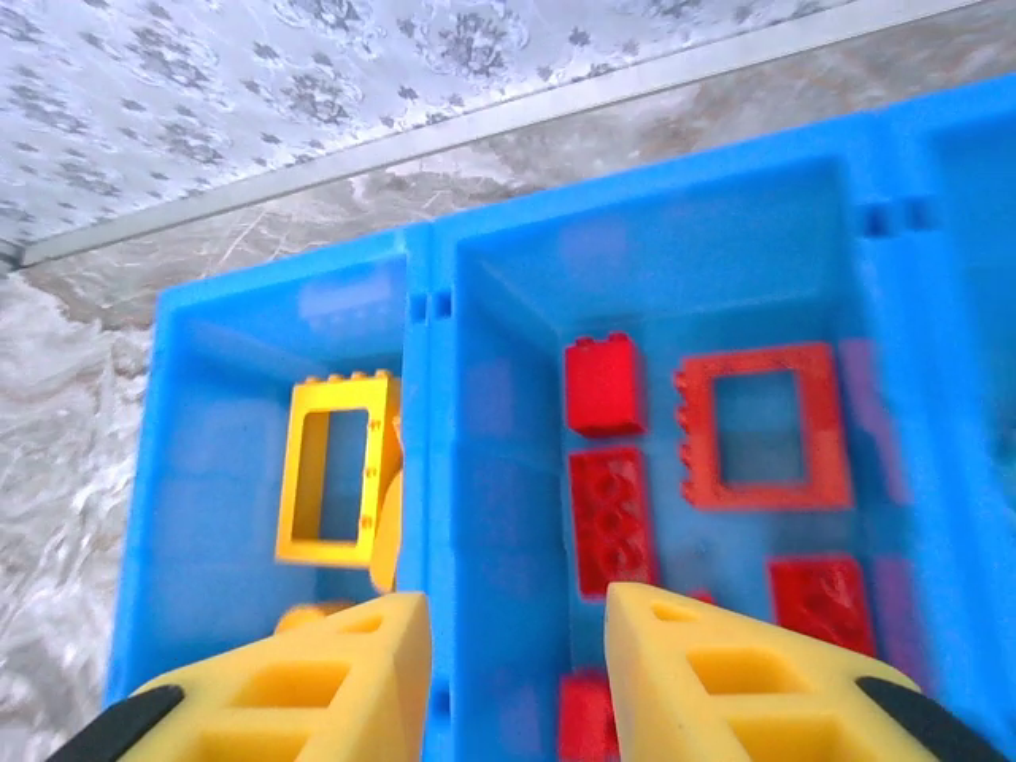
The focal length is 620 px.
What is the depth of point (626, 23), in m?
0.345
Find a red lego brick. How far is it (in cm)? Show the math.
Pixel: (605, 405)
Edge pixels: (599, 341), (607, 435)
Apparent size = sqrt((607 - 599)^2 + (435 - 341)^2) = 94 px
True size ≈ 4.3 cm
Distance = focal length * true size / apparent size = 620 * 4.3 / 94 = 28.4 cm
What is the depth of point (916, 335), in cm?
16.5
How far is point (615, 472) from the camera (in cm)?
27.4
